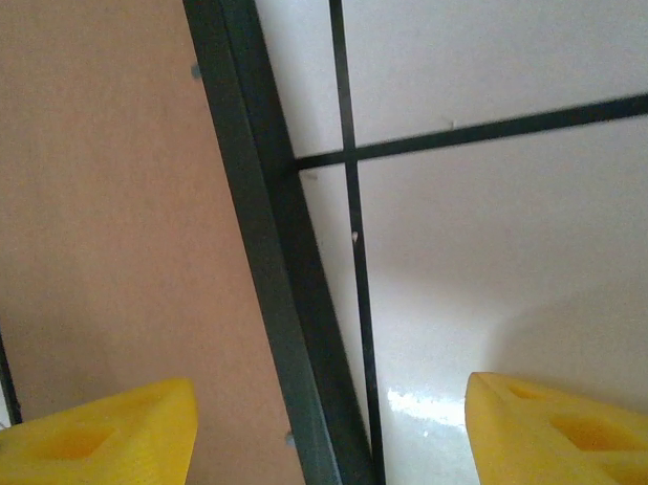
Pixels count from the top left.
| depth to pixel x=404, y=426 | 0.11 metres |
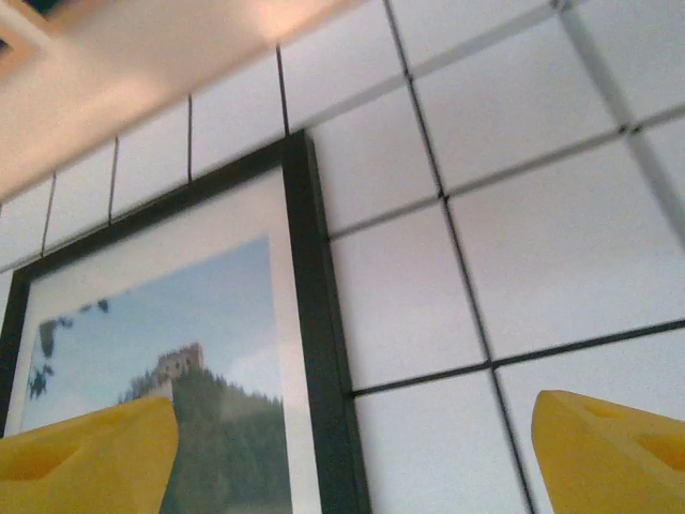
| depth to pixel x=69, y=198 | 0.44 metres |
